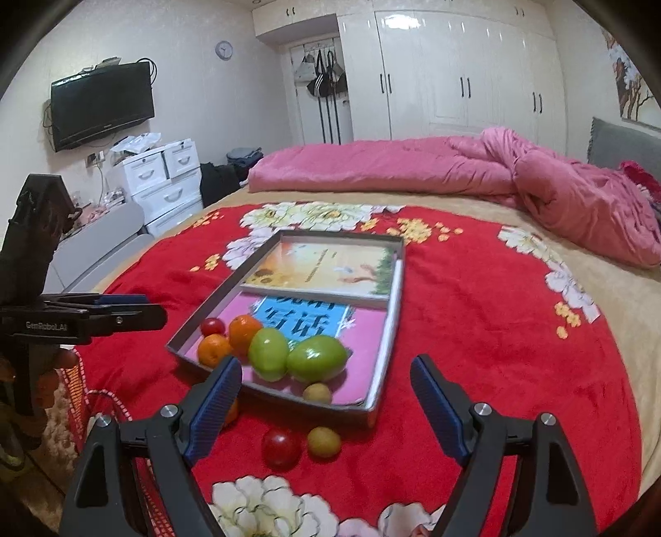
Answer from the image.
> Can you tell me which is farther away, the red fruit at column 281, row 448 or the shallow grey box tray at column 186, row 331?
the shallow grey box tray
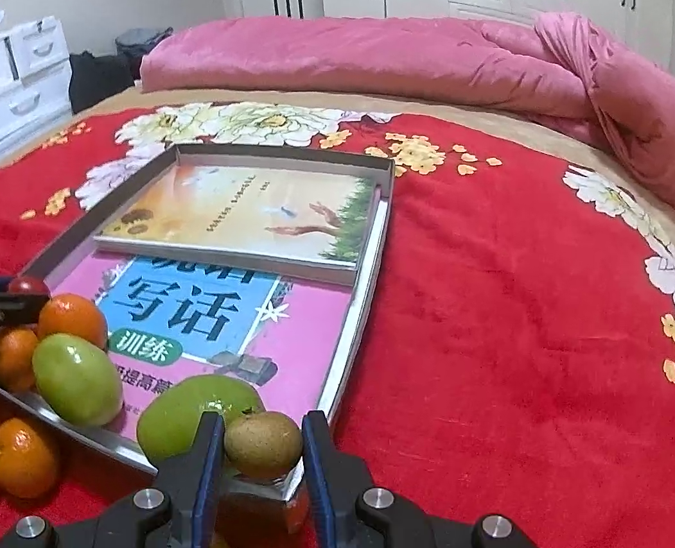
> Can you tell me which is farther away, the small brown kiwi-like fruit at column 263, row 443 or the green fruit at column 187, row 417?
the green fruit
